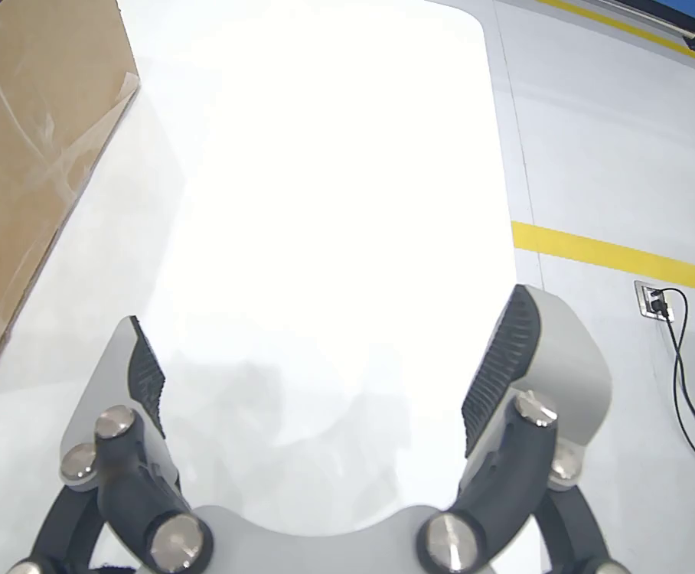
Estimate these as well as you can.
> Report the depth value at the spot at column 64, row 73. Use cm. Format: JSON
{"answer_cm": 17.8}
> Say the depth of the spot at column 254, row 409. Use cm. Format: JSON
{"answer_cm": 18.8}
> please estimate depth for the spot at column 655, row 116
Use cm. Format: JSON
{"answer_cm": 155.9}
